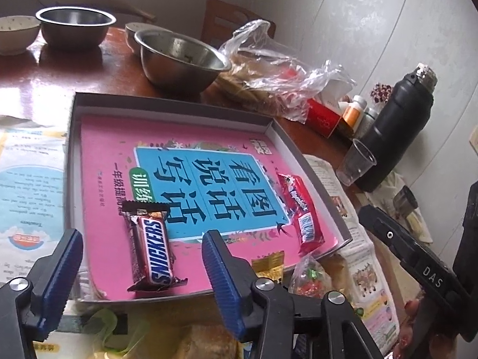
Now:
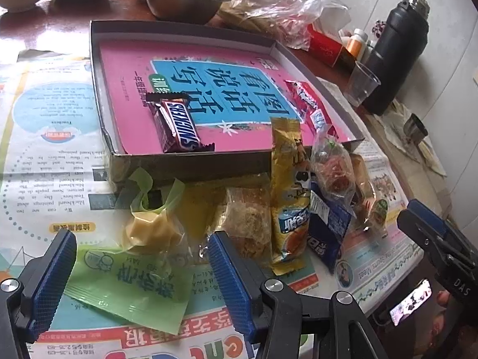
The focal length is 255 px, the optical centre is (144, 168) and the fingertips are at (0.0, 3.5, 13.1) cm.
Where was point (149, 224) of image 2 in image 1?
out of view
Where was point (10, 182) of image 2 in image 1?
out of view
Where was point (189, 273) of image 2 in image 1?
out of view
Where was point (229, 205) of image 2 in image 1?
[192, 344]
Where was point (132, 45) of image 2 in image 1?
[117, 124]
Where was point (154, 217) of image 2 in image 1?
out of view
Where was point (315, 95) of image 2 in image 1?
[306, 193]
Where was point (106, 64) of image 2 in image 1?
[85, 151]
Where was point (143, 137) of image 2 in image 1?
[113, 261]
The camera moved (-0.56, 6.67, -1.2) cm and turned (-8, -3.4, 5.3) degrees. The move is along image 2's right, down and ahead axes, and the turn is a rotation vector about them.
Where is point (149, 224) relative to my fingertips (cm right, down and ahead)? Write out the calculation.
Same point in image 1: out of view, so can't triangulate
Depth by eye: about 13.8 cm
Right of the camera = (x - centre x) * depth / focal length = (149 - 144) * 13.8 / 255 = 0.3 cm
Down from the camera = (y - centre y) * depth / focal length = (224 - 168) * 13.8 / 255 = 3.0 cm
From the fingertips = (right, down, depth) - fingertips = (0.3, 3.0, 13.8) - (0.0, 3.5, 13.1) = (0.3, -0.5, 0.7) cm
Between the fingers? maybe
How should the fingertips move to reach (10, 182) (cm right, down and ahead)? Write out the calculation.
Same point in image 1: out of view, so can't triangulate
Depth by eye: about 17.3 cm
Right of the camera: about -10.1 cm
Down from the camera: about 1.1 cm
From the fingertips = (right, down, depth) - fingertips = (-10.1, 1.1, 17.3) - (0.0, 3.5, 13.1) = (-10.1, -2.4, 4.2) cm
Between the fingers? no
